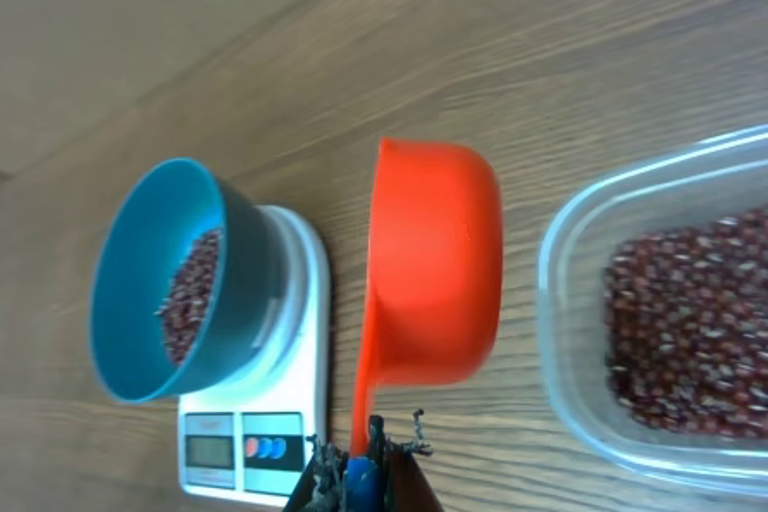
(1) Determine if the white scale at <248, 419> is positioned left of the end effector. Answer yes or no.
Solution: Yes.
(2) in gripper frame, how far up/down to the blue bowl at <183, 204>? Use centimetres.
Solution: Down by 6.0 centimetres.
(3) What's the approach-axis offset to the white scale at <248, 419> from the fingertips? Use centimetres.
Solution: ~25.1 centimetres.
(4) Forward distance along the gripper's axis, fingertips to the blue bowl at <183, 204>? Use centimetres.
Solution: ~34.1 centimetres.
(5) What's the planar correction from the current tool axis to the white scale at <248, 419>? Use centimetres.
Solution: Left by 9.7 centimetres; down by 19.4 centimetres.
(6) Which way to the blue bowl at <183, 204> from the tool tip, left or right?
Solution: Left.
